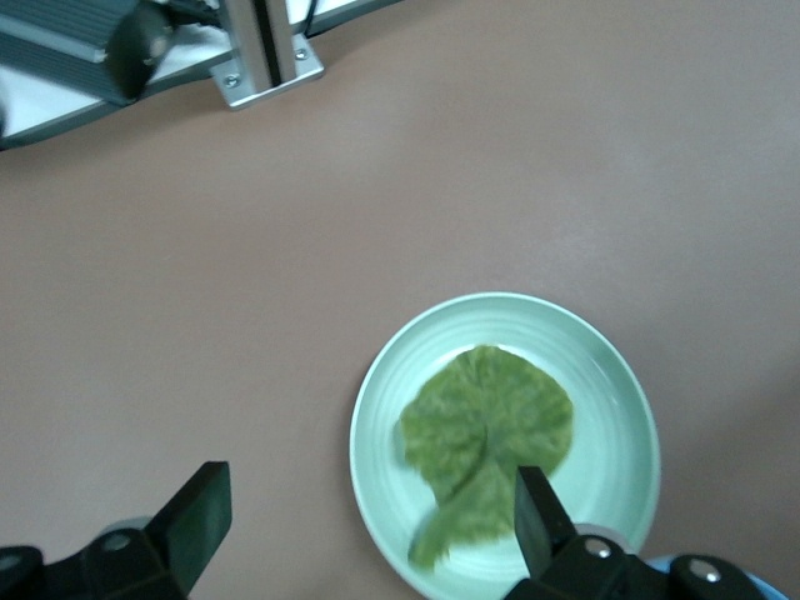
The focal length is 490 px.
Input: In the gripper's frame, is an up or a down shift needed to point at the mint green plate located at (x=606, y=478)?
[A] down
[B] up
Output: A
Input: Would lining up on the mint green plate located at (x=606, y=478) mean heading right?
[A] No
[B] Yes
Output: B
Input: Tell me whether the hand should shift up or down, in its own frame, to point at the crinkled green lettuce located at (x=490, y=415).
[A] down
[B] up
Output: A
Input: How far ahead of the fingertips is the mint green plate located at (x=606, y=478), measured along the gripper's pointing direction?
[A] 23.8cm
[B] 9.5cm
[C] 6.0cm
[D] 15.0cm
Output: D
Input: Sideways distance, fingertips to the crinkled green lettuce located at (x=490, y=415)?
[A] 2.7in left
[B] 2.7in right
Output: B
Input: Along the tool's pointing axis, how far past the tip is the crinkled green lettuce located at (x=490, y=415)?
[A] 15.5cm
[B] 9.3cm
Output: A
